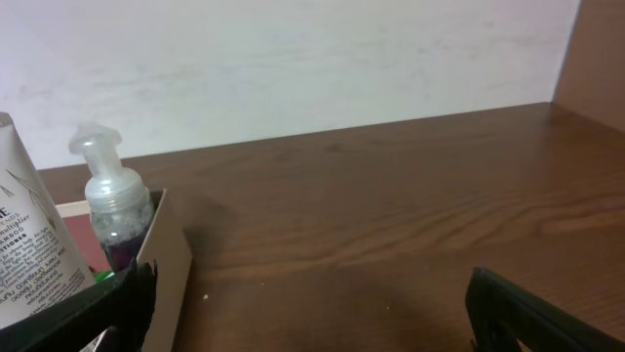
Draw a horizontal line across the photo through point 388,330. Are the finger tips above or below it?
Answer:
above
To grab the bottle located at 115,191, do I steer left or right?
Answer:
left
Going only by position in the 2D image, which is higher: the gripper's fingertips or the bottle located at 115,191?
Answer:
the bottle located at 115,191
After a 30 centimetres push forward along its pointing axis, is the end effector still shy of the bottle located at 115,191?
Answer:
nope
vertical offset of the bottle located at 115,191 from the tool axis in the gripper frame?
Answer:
down: 4.1 centimetres
